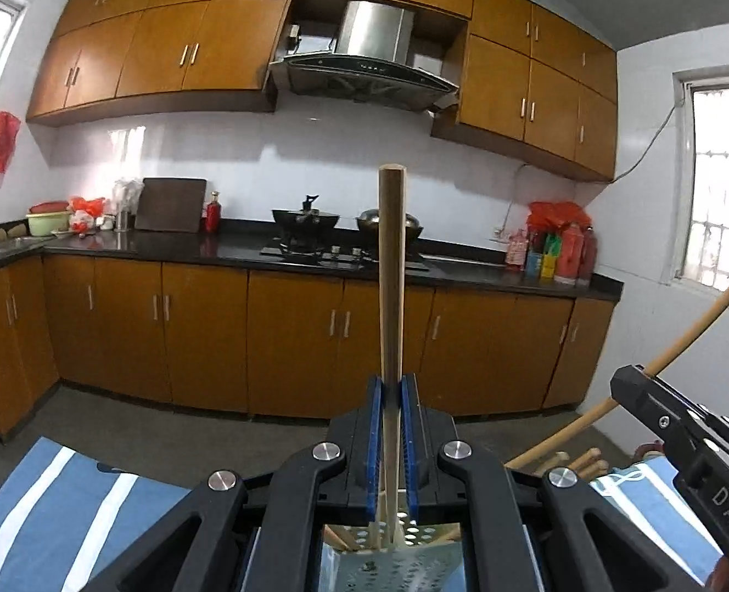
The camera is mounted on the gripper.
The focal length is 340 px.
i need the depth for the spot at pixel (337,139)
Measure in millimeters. About 1719 millimeters
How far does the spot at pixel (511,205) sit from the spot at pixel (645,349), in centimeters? About 120.6 centimeters
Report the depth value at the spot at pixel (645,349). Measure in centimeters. About 134.6 centimeters
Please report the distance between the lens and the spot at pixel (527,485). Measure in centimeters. About 6.7 centimeters
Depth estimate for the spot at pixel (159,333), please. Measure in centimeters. About 127.3 centimeters
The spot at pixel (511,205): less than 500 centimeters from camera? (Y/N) Y
